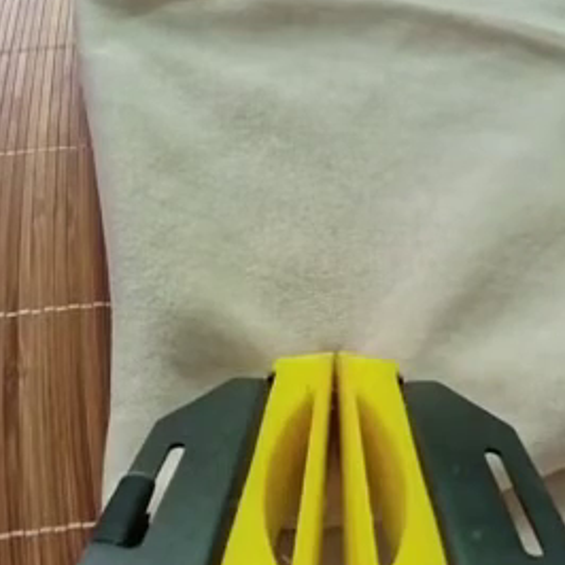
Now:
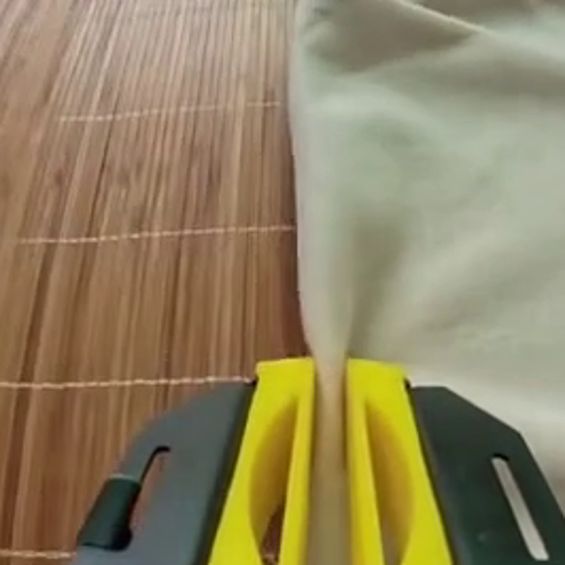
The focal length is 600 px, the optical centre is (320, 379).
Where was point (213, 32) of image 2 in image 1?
out of view
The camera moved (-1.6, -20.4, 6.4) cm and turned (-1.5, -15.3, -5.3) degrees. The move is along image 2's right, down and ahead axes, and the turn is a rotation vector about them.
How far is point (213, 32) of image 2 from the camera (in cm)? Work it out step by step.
Match in image 1: out of view, so can't triangulate
Estimated depth ≈ 25.3 cm
